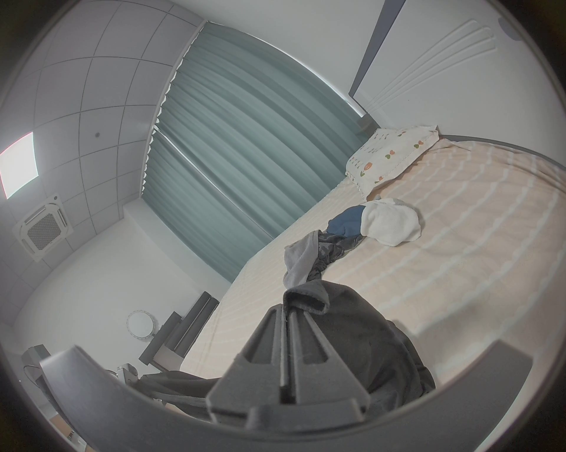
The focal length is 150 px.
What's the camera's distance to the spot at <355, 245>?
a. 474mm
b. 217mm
a
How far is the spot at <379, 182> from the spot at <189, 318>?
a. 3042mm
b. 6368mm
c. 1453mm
a
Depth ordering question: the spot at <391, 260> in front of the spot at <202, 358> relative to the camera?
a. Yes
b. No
a
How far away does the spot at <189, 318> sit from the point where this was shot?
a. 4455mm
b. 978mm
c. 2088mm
c
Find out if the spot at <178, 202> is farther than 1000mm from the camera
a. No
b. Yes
b
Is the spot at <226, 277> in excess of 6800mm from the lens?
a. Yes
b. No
b
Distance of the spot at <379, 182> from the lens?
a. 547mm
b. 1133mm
a
